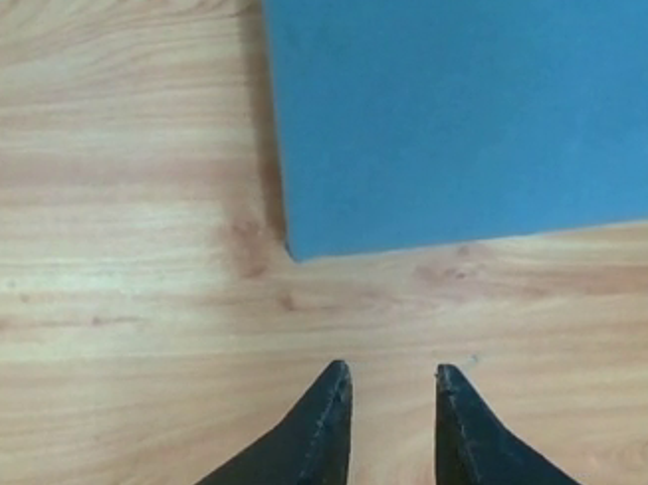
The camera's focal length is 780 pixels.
### For this frame, decide whether the end effector is aligned with the fabric at pixel [557, 12] to within 32 mm.
No.

### remaining end effector advance to the fabric at pixel [557, 12]?
For the fingertips to be even with the fabric at pixel [557, 12], the arm must advance 184 mm.

